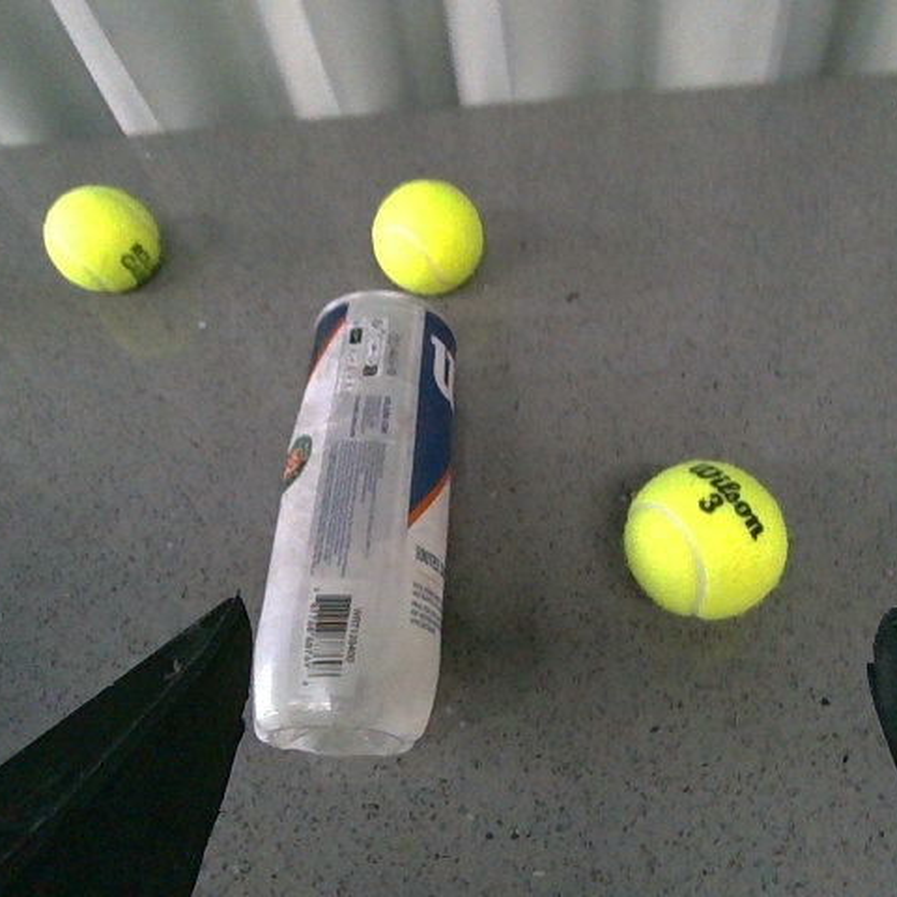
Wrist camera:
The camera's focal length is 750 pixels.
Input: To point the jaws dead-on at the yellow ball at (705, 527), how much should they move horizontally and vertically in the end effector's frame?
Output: right by 3.0 inches, then down by 3.9 inches
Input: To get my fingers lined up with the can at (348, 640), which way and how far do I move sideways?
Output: left by 2.3 inches
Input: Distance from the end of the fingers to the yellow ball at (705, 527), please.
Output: 8.0 inches
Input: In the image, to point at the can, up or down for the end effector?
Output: down
